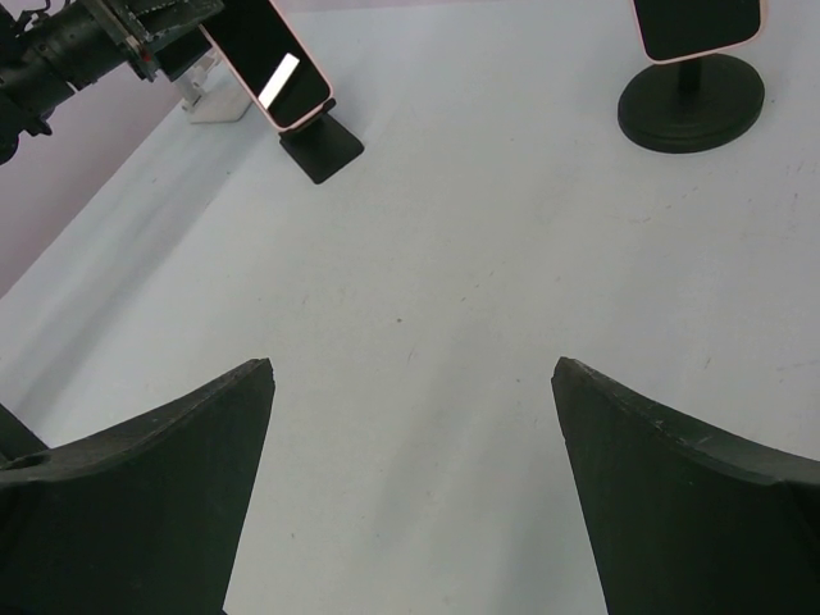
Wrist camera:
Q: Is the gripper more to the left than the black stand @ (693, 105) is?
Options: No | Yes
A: Yes
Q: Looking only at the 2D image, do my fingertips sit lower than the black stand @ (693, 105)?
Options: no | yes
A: yes
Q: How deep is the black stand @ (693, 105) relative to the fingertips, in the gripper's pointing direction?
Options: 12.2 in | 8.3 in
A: 12.2 in
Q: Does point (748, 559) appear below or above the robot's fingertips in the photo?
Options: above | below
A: below
